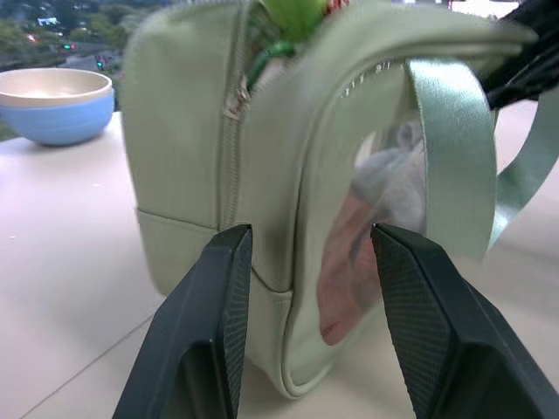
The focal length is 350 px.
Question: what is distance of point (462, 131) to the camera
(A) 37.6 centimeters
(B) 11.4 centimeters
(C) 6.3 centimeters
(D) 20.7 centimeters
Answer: (B) 11.4 centimeters

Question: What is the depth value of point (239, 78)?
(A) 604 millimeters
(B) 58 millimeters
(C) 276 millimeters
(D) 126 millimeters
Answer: (D) 126 millimeters

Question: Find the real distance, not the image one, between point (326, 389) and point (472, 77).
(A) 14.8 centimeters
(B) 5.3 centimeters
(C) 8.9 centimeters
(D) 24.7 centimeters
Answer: (A) 14.8 centimeters

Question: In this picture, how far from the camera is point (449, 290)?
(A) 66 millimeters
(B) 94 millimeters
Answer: (A) 66 millimeters

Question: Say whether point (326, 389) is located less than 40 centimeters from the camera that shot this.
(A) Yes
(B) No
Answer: (A) Yes

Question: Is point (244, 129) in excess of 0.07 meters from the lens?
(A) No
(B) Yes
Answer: (B) Yes

